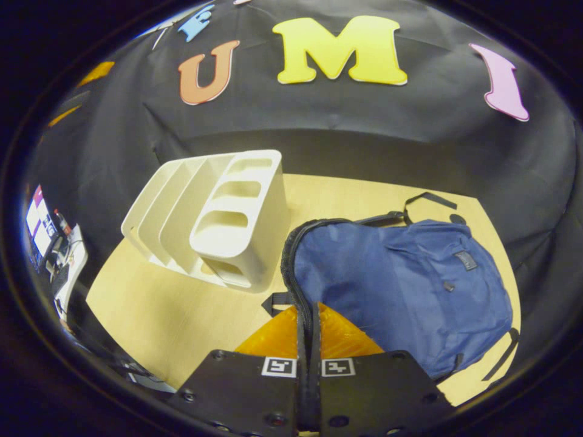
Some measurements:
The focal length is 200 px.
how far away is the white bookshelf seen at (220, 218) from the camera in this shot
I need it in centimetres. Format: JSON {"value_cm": 33.2}
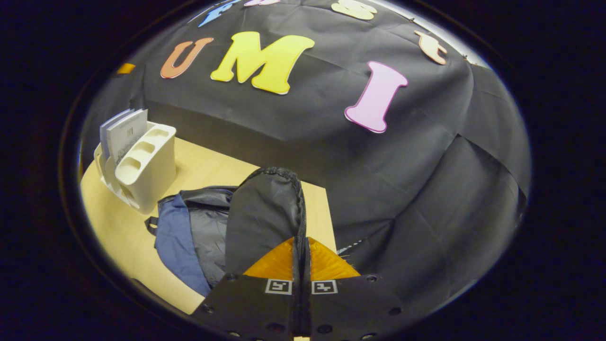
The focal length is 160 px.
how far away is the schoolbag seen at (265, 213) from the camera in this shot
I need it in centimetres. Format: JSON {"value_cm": 16.5}
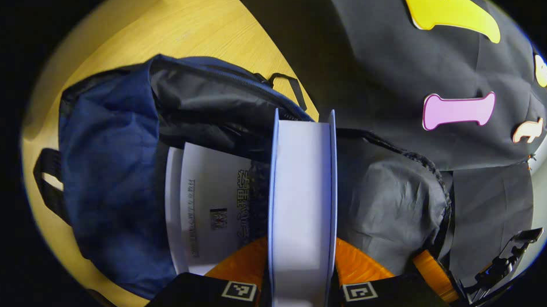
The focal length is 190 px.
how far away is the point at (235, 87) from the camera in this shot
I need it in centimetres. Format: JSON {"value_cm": 16.1}
